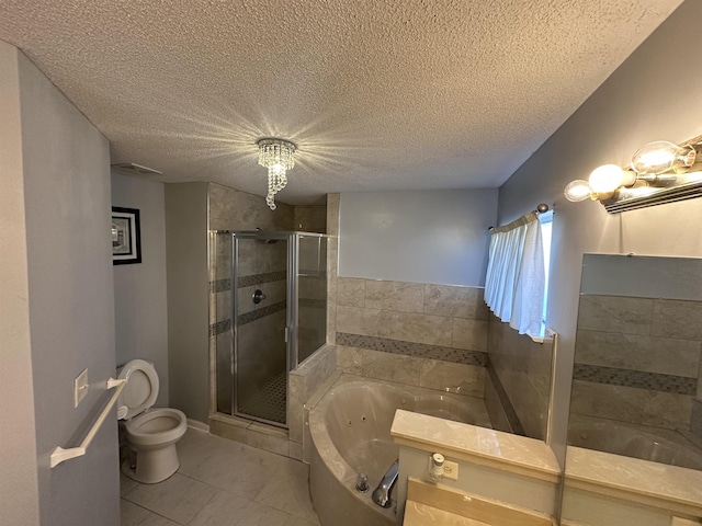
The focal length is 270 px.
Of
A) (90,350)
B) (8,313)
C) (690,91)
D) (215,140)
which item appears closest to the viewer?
(690,91)

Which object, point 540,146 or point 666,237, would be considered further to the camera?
point 540,146

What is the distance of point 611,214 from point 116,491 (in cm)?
257

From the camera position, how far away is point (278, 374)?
3.01 m

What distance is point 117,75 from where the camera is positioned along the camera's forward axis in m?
0.90

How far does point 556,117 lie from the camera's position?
1.13 metres

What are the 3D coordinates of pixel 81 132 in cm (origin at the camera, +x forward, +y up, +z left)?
(118, 56, 116)

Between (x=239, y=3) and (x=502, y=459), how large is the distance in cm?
170

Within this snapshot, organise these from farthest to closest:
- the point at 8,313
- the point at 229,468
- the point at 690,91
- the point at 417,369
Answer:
1. the point at 417,369
2. the point at 229,468
3. the point at 8,313
4. the point at 690,91

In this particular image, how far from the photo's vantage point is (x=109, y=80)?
36.8 inches

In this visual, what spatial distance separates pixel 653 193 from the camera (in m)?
0.64

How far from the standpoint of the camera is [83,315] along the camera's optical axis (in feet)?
3.84

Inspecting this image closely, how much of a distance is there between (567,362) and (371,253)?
1.96 meters

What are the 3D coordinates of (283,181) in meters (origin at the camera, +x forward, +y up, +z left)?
(1.48, 0.44, 0.37)

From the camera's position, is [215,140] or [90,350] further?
[215,140]

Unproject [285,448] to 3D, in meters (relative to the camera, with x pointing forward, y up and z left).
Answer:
(2.36, -1.61, 0.56)

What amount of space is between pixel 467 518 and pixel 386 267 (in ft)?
6.34

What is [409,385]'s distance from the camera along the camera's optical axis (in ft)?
8.94

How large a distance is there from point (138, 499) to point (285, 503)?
3.40 feet

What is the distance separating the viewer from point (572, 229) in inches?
42.2

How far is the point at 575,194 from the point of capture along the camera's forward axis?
2.79 ft

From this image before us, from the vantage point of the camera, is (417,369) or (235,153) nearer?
(235,153)

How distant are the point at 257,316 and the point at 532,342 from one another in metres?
2.51
